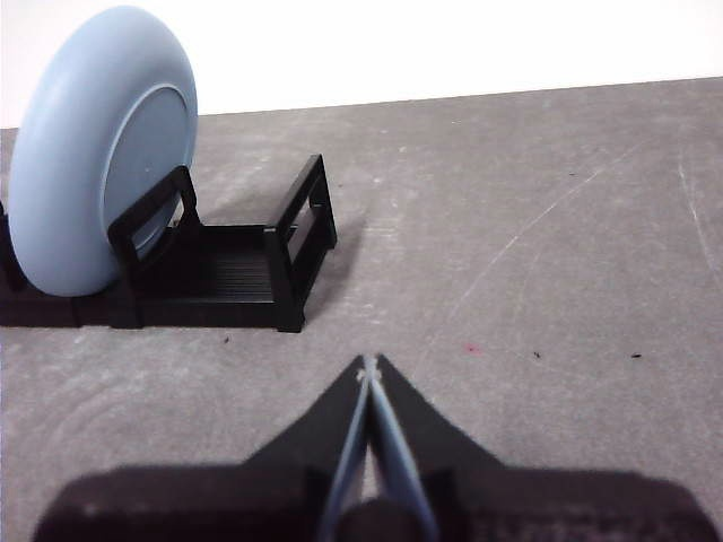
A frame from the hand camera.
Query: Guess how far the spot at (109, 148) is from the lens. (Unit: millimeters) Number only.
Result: 289
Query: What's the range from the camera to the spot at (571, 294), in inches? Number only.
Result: 13.1
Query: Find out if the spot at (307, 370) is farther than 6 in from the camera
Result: yep
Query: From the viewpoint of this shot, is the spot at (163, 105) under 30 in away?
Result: yep
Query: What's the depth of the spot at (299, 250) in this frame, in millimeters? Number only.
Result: 346
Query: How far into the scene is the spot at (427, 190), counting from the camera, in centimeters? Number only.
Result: 48.9
